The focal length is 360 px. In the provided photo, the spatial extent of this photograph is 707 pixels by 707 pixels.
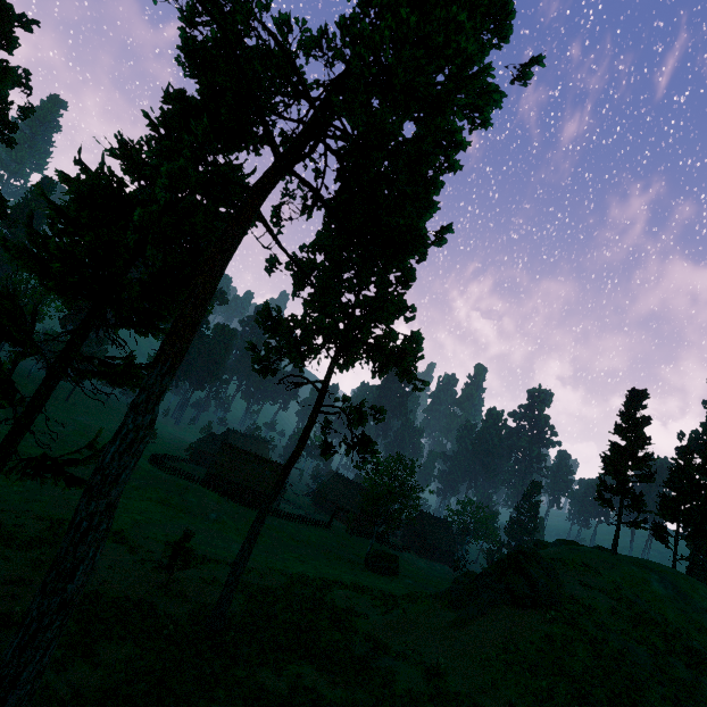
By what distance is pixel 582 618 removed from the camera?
68.3 ft

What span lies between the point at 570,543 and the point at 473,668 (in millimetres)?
24372

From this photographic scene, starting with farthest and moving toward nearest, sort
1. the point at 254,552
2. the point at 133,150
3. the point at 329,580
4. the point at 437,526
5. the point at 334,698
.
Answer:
the point at 437,526, the point at 254,552, the point at 329,580, the point at 133,150, the point at 334,698

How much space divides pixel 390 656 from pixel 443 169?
80.3 ft

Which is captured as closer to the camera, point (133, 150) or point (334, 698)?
point (334, 698)

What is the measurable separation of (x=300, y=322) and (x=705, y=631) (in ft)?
120

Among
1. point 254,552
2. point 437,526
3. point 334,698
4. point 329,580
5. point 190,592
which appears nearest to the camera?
point 334,698

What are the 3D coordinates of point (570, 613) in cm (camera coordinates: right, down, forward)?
(1270, 1522, 2121)

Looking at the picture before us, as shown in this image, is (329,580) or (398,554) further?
(398,554)

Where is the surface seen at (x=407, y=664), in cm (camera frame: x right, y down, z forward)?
(284, 1632, 1909)

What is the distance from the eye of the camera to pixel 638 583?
29.2m

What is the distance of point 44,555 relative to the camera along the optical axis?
2288cm

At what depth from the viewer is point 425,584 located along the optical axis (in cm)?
3982

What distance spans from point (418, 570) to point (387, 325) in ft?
193

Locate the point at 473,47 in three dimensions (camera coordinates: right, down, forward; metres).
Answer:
(4.33, -11.06, 13.08)

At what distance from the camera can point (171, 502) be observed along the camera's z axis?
42311 millimetres

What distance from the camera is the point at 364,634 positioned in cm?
2291

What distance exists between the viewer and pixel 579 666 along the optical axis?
58.8ft

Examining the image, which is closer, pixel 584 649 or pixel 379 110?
pixel 379 110

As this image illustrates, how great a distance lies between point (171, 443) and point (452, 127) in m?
82.8

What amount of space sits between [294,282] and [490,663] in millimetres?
23089

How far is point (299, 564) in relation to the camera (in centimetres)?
3813

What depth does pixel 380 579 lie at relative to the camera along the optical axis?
3886cm
